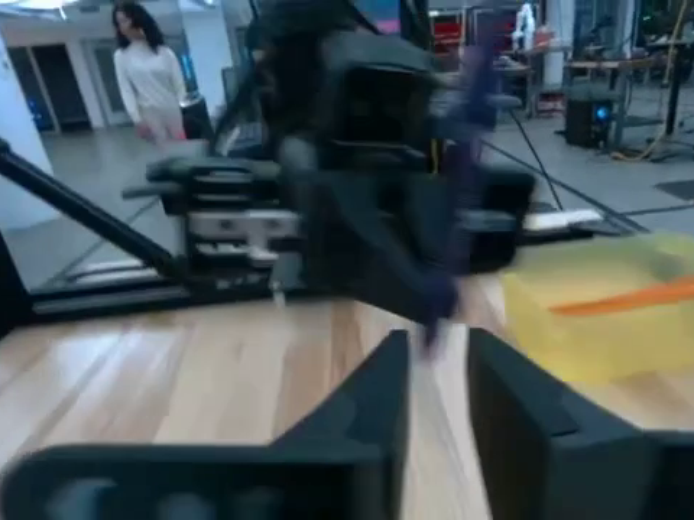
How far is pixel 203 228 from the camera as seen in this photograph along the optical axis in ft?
0.708

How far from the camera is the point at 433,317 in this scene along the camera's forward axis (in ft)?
0.555

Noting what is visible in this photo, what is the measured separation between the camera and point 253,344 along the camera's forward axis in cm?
46.9

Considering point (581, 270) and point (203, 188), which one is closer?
point (203, 188)

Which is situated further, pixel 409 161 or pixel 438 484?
pixel 438 484

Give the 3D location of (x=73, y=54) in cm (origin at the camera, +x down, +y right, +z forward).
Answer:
(-203.1, -268.8, 481.7)

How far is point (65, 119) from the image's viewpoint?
5009 millimetres

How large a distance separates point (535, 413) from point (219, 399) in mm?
369

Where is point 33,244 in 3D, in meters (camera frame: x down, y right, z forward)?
(-0.104, -2.158, 3.397)

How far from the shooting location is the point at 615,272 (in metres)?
0.449

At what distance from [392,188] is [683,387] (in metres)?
0.282

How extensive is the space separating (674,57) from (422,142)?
4477 mm

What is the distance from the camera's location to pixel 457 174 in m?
0.150

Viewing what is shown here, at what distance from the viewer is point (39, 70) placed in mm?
4821

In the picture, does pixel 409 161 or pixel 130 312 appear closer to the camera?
pixel 409 161

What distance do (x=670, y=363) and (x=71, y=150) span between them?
230.20 inches

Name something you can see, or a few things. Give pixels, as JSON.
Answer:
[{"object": "person", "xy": [146, 72]}]

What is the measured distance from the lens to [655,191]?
10.333ft
